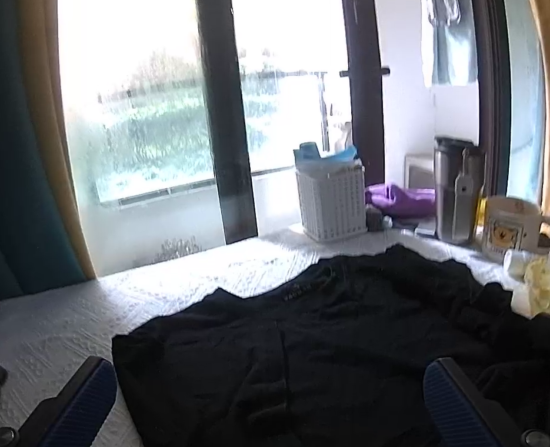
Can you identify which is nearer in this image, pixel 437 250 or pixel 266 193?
pixel 437 250

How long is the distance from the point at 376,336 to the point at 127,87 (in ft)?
1.896

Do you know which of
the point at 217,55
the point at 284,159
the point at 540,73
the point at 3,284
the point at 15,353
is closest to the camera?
the point at 15,353

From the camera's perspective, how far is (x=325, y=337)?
38.0 cm

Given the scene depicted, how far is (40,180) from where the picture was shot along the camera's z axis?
1.539 ft

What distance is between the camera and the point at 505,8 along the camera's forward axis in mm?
901

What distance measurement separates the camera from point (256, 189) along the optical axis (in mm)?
771

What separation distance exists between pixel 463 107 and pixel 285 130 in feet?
6.592

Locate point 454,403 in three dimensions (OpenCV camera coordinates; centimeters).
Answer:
(4.9, 4.8, 8.1)

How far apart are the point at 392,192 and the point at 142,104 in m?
0.489

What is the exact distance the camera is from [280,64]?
2.303 ft

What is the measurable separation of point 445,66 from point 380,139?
1.663m

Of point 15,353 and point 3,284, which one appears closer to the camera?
point 15,353

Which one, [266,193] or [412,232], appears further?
[266,193]

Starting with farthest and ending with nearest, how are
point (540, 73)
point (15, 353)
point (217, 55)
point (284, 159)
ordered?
point (540, 73) > point (284, 159) > point (217, 55) > point (15, 353)

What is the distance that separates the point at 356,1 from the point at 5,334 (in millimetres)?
916

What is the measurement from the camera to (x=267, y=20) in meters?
0.660

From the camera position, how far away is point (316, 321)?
419mm

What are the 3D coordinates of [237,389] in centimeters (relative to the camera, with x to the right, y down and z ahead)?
(-3.5, 15.4, 31.2)

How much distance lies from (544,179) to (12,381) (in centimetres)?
132.7

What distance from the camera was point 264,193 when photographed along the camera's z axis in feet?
2.558

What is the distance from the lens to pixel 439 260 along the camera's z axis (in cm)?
51.3

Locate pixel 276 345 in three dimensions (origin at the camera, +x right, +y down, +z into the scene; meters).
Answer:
(0.002, 0.130, 0.372)
